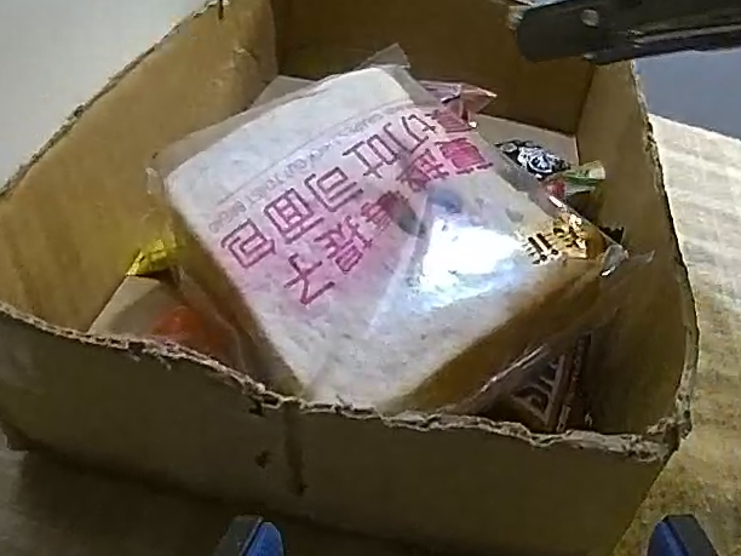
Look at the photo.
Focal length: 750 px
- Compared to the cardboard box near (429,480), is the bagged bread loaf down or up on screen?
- Up
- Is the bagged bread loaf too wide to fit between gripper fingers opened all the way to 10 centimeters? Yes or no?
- No
